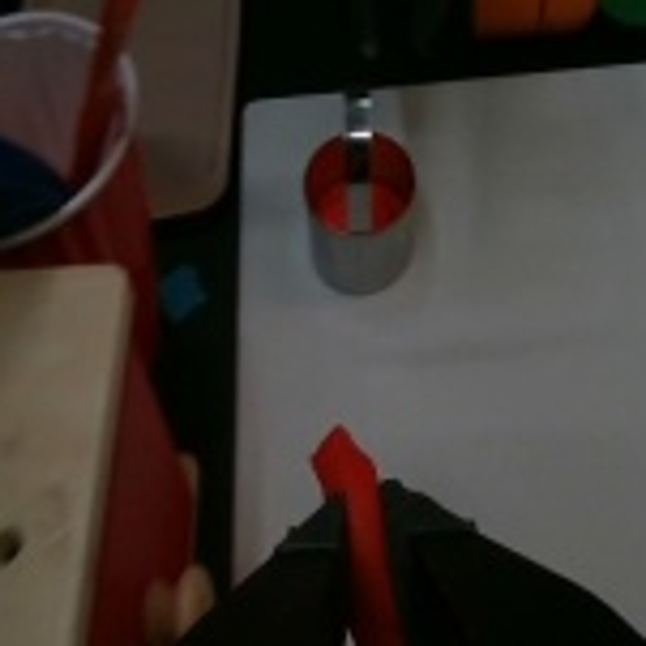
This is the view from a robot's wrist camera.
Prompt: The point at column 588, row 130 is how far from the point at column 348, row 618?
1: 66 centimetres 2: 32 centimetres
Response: 2: 32 centimetres

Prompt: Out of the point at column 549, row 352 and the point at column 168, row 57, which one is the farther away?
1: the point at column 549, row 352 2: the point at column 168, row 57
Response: 2: the point at column 168, row 57

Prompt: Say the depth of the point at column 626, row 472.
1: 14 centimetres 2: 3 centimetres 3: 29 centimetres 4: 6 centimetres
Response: 3: 29 centimetres

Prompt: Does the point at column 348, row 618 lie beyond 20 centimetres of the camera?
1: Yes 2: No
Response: 2: No

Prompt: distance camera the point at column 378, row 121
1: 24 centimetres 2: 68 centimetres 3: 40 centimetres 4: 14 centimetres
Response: 3: 40 centimetres

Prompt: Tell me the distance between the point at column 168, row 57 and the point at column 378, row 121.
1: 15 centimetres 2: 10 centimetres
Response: 1: 15 centimetres

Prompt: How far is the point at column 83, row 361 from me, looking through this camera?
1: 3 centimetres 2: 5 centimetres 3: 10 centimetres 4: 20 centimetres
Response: 4: 20 centimetres

